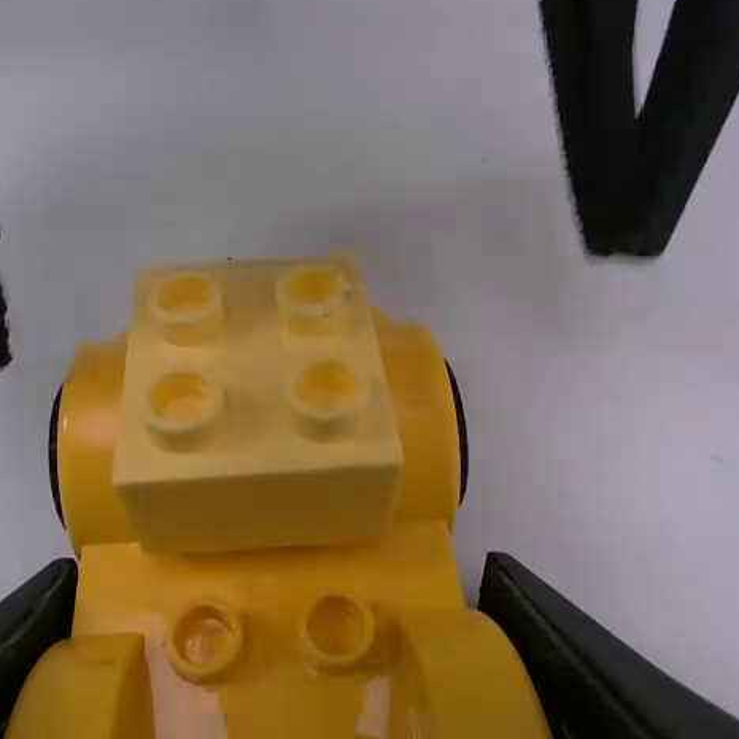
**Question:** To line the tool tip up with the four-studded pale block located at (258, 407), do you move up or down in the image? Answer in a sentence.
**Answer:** From the wrist cam's viewpoint, getting the tool on the four-studded pale block located at (258, 407) means going up.

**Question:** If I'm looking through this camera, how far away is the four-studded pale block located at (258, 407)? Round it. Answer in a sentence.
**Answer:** The photo places the four-studded pale block located at (258, 407) at a depth of 3 inches.

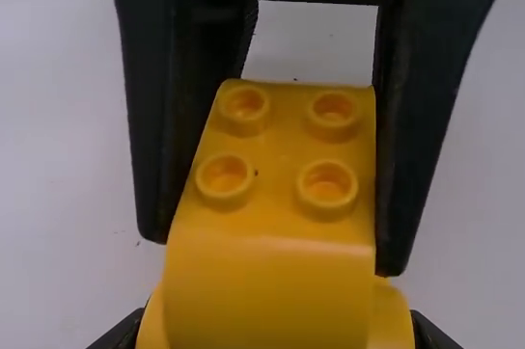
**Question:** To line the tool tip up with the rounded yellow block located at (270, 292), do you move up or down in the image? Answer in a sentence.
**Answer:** From the wrist cam's viewpoint, getting the tool on the rounded yellow block located at (270, 292) means going up.

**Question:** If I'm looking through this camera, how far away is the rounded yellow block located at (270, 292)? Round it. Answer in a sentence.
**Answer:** The photo places the rounded yellow block located at (270, 292) at a depth of 2 inches.

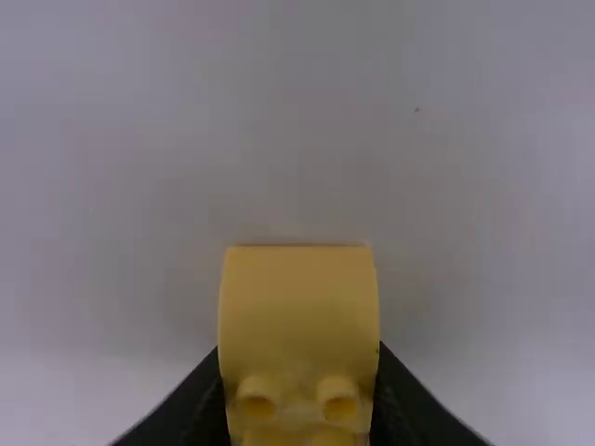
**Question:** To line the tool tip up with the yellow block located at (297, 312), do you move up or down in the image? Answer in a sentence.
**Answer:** From the wrist cam's viewpoint, getting the tool on the yellow block located at (297, 312) means going up.

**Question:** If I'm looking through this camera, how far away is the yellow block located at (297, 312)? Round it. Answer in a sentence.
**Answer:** The photo places the yellow block located at (297, 312) at a depth of 3 inches.

